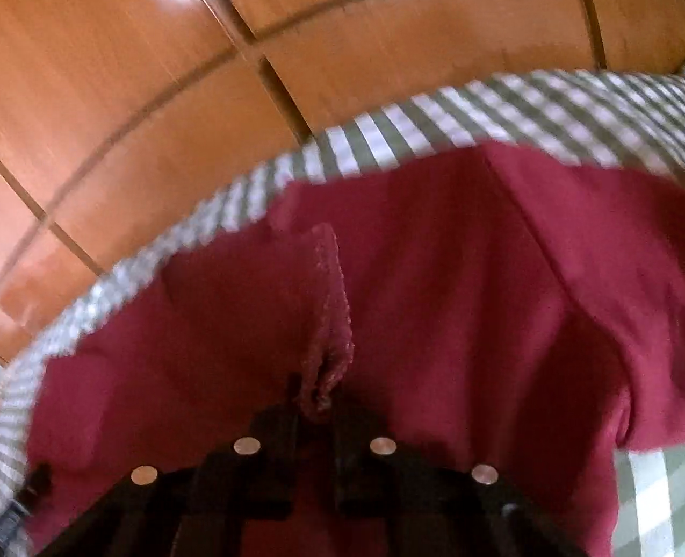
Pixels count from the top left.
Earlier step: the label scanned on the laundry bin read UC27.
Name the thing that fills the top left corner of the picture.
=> brown tiled or panelled surface
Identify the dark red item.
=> a piece of clothing
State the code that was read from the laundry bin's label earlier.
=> UC27
Depth reading at the garment at column 444, row 292? (Unit: inches) Answer in JSON.
=> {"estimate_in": 4.6}
Which sits further from the lens, pixel column 319, row 504 or pixel column 52, row 276? Answer in JSON.
=> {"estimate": "pixel column 52, row 276"}
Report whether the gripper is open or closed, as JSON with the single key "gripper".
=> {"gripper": "closed"}
